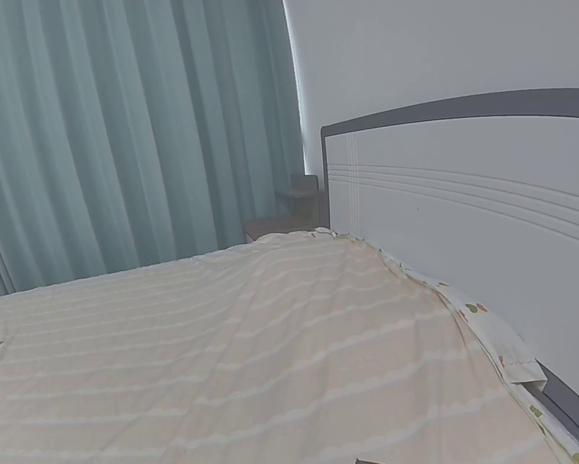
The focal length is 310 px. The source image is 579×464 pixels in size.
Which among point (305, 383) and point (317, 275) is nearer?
point (305, 383)

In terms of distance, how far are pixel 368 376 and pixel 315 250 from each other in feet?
1.64

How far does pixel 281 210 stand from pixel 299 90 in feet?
2.08

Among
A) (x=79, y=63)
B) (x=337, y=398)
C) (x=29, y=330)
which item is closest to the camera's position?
(x=337, y=398)

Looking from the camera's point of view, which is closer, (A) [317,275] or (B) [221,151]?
(A) [317,275]

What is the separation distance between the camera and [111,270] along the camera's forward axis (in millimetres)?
1444

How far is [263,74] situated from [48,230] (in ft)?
4.47

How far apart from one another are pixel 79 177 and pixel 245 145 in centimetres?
85.9

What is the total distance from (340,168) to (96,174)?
1.13m

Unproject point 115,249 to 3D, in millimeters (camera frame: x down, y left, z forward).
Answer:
(58, 894, 1434)

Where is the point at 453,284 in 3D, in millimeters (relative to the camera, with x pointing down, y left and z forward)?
(101, -380, 689)

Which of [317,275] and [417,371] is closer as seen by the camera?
[417,371]

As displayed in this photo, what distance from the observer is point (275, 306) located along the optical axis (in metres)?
0.63

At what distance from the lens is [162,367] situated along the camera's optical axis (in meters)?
0.51

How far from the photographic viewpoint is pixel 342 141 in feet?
3.88

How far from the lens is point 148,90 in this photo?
135.5 cm

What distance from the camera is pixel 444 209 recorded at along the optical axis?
0.71m

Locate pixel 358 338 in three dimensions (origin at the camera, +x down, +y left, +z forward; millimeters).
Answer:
(154, -110, 455)

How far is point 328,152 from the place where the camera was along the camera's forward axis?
1.31m

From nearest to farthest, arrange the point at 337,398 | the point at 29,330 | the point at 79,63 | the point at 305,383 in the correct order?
the point at 337,398 → the point at 305,383 → the point at 29,330 → the point at 79,63

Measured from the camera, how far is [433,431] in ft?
1.01

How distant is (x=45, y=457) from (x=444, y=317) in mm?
673

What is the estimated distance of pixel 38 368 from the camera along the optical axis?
501mm
